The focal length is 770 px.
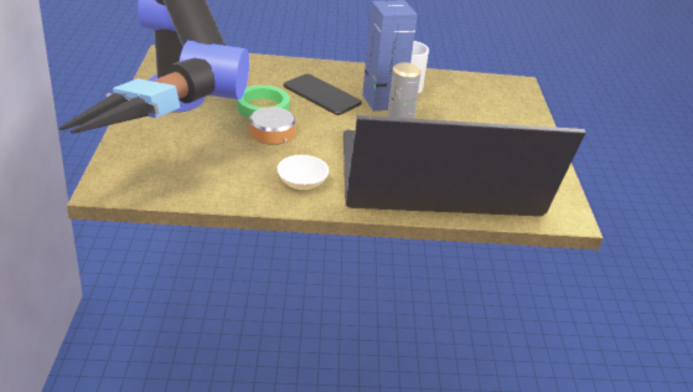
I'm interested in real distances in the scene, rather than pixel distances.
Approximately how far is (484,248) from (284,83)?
3.595 feet

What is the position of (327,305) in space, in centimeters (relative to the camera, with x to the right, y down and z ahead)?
(-5.1, 30.8, 218.6)

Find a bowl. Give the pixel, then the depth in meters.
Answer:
(303, 171), 1.343 meters

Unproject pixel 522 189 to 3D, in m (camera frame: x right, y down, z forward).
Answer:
(0.287, -0.011, 1.234)

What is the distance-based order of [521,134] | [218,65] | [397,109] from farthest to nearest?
[397,109] > [218,65] > [521,134]

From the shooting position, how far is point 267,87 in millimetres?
1540

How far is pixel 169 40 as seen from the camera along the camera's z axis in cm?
141.3

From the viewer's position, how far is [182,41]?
125.4 cm

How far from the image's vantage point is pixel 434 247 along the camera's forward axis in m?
2.426

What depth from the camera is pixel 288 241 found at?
2401 mm

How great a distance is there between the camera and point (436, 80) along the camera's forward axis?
1.681 meters

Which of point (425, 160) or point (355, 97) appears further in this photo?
point (355, 97)

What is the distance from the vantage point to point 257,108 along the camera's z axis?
4.821 ft

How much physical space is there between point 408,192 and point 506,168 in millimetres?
164

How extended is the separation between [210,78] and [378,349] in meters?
1.086

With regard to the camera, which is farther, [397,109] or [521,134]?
[397,109]

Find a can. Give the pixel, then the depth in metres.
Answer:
(404, 91), 1.416 metres

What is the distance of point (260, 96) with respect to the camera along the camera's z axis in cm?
154.5

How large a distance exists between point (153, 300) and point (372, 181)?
1.139m
